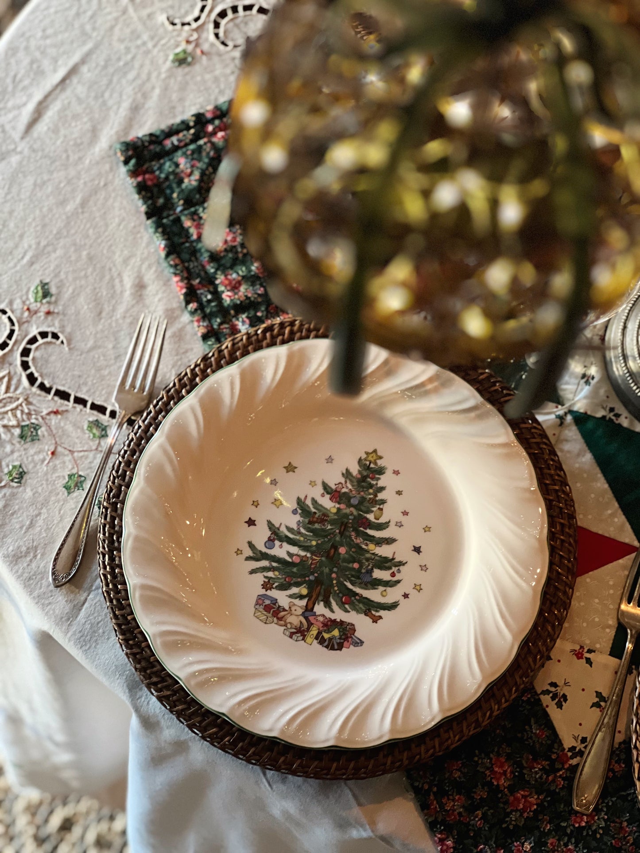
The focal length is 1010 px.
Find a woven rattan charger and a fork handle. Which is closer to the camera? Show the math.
Woven rattan charger: at (337, 757), depth ≈ 63.0 cm
Fork handle: at (82, 518), depth ≈ 71.2 cm
Depths: 63.0 < 71.2
Closer to the camera: woven rattan charger
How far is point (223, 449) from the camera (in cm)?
71.0
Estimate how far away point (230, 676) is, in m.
0.634
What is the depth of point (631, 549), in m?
0.715
